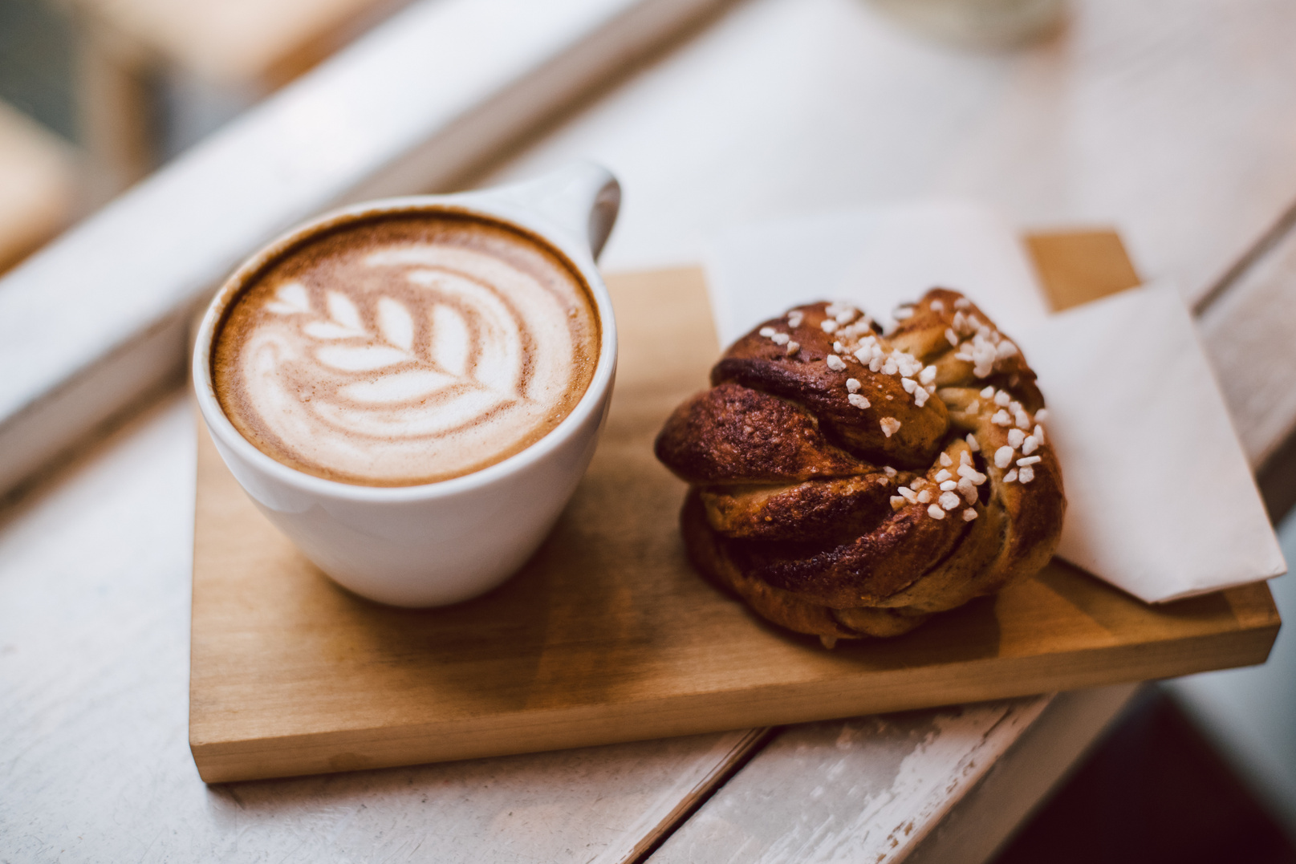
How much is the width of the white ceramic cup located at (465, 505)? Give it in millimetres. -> 103 millimetres
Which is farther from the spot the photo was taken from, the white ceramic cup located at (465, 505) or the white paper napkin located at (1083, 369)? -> the white paper napkin
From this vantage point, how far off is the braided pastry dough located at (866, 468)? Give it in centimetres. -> 28.0 centimetres
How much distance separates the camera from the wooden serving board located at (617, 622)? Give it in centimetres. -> 29.9 centimetres
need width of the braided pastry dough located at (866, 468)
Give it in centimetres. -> 8.1 centimetres
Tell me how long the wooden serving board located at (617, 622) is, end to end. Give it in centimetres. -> 24.5 centimetres
